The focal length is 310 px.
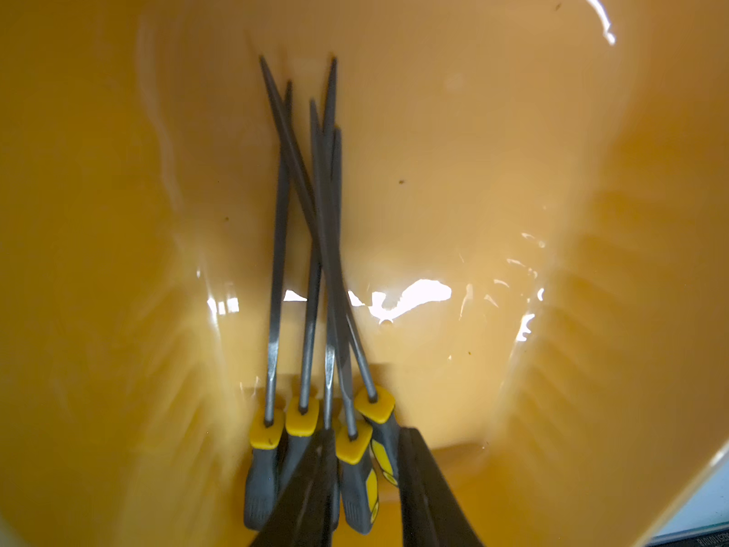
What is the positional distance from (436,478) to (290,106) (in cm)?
9.6

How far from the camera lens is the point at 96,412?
2.72 inches

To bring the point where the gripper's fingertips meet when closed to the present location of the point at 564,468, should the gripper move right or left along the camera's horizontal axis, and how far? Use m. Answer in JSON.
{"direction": "right", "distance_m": 0.083}

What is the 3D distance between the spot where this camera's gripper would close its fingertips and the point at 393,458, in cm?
5.2

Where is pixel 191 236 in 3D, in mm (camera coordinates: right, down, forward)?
(-54, -11, 96)

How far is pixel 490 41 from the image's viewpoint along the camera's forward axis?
0.084 metres

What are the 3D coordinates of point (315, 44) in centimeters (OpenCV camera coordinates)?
(-1.3, -5.6, 7.9)

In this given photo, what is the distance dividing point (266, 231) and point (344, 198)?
0.027 meters

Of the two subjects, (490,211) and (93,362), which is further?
(490,211)

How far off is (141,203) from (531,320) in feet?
0.483

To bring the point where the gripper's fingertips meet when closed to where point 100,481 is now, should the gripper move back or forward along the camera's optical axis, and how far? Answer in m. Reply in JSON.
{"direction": "back", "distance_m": 0.026}

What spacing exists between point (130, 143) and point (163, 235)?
0.025 m

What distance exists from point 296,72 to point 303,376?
9.6 cm

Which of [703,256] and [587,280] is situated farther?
[587,280]

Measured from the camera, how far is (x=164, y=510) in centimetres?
9.5

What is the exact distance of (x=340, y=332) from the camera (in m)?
0.112

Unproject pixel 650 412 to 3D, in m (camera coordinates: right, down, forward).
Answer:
(0.090, 0.041, 0.095)

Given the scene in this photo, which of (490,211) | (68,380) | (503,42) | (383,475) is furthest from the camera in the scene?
(383,475)

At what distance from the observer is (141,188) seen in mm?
83

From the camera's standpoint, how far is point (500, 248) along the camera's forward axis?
11.6cm

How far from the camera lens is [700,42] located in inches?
2.93

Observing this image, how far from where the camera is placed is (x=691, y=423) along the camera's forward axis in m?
0.085

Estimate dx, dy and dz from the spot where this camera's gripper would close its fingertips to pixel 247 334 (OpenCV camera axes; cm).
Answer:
(-4.6, -2.8, 2.1)

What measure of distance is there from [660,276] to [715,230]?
0.017 metres

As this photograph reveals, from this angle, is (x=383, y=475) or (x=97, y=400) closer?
(x=97, y=400)

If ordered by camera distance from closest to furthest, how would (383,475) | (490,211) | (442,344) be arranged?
(490,211)
(442,344)
(383,475)

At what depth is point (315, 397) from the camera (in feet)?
0.434
